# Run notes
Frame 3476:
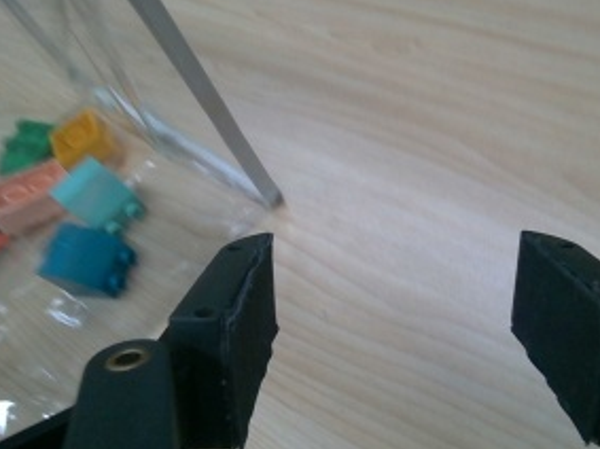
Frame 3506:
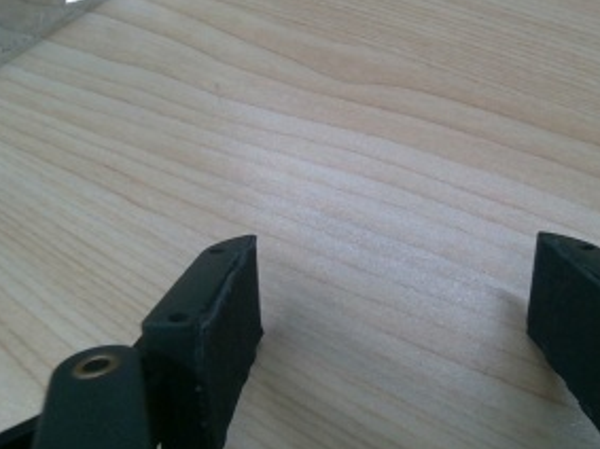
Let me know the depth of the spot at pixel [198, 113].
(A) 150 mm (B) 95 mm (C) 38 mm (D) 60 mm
(A)
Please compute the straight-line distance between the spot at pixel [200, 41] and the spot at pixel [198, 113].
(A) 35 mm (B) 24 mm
(A)
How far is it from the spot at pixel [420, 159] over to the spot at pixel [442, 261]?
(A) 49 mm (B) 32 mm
(B)
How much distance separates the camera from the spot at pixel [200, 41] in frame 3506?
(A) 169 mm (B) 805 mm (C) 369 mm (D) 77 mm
(A)
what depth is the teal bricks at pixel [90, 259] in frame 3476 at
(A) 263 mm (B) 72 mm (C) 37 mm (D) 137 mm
(A)
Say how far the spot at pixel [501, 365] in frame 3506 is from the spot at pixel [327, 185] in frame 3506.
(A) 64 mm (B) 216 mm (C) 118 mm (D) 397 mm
(A)
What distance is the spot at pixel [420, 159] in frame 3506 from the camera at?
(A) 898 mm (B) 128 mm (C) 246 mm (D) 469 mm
(B)
